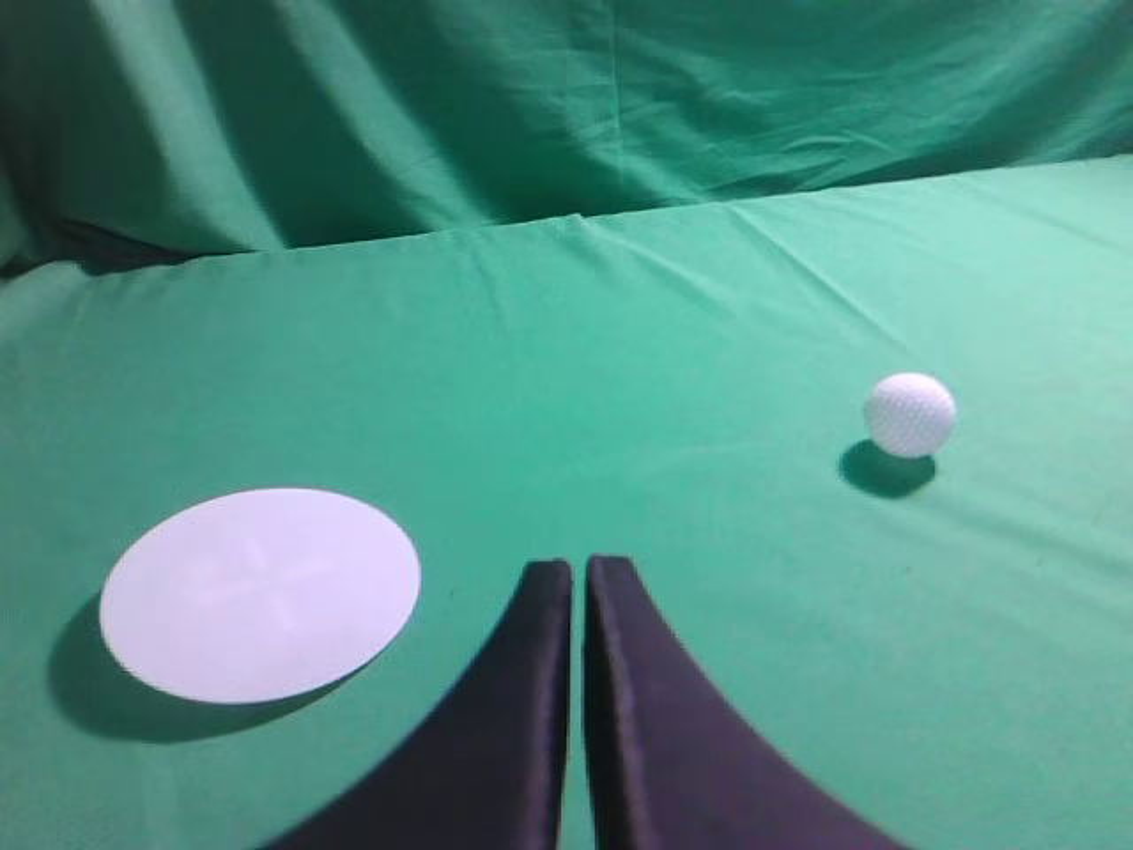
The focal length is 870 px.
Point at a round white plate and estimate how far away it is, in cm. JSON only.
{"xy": [261, 594], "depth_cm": 34.3}
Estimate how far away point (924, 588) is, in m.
0.344
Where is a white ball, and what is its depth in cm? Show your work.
Position in the image: (910, 408)
Endpoints: (909, 374), (909, 457)
Size in the image = 457 − 374 = 83 px
Actual size ≈ 3.8 cm
Depth = focal length × actual size / size in the image = 870 × 3.8 / 83 = 39.8 cm
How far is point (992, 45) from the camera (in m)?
0.783
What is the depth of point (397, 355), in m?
0.530
